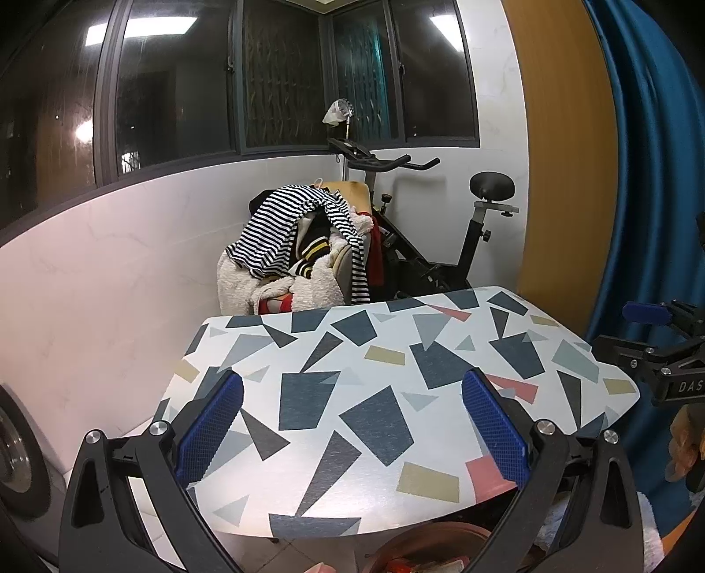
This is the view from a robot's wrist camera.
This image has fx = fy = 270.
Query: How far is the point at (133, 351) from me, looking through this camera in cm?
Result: Estimated at 86 centimetres.
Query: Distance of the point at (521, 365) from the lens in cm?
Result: I'd say 46 centimetres.
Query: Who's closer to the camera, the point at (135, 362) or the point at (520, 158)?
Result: The point at (135, 362) is closest.
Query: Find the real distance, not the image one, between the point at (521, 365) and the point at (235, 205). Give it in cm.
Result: Somewhere around 126 centimetres.
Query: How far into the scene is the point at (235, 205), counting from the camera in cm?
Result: Its depth is about 115 centimetres.
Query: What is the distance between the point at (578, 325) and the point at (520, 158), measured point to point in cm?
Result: approx 85 centimetres
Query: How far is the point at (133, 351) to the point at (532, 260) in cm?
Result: Around 154 centimetres.
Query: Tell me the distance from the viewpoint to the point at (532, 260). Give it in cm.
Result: The camera is 70 centimetres from the point at (532, 260).
